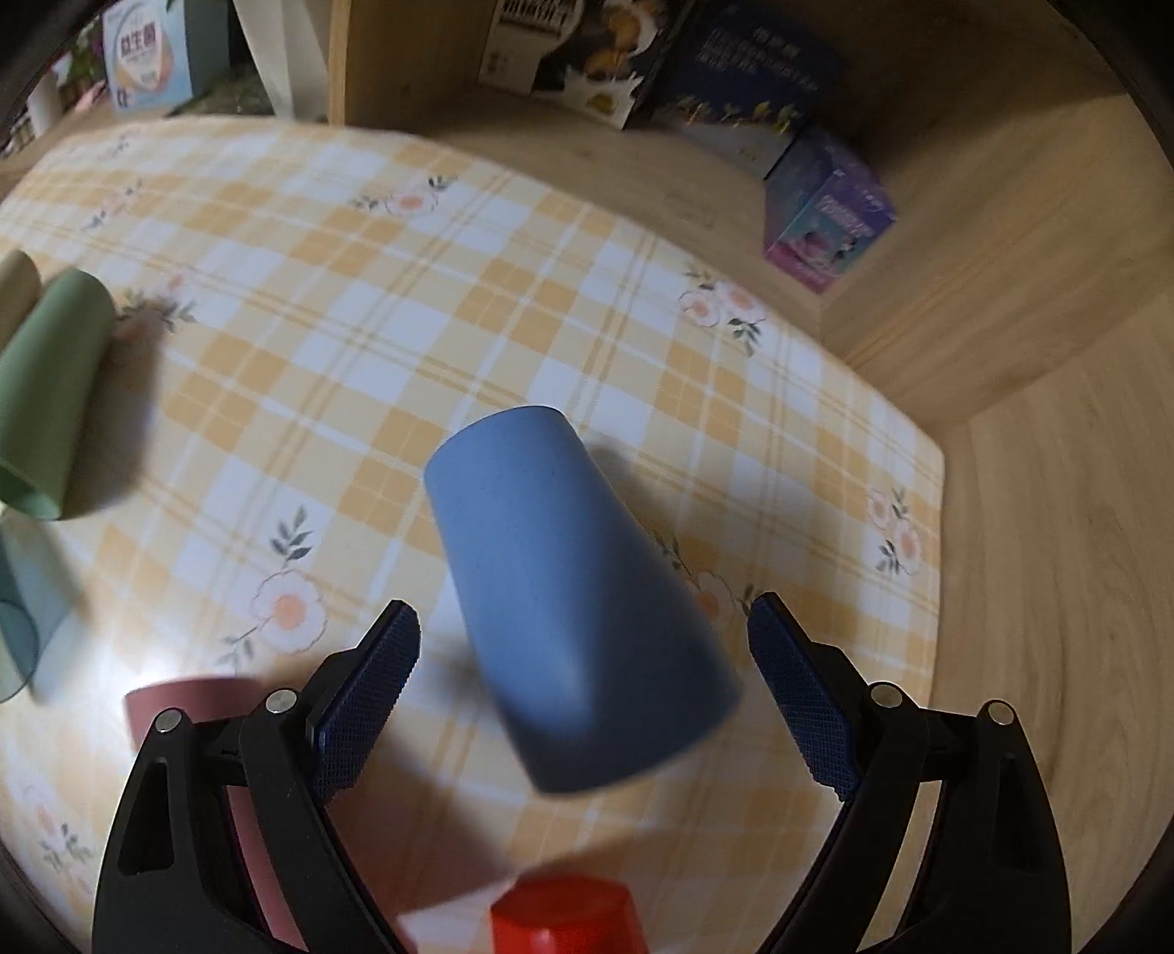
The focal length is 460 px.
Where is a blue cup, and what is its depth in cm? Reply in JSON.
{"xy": [605, 671], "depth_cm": 10.1}
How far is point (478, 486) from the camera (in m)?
0.124
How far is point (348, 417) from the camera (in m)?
0.169
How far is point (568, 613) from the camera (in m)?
0.110
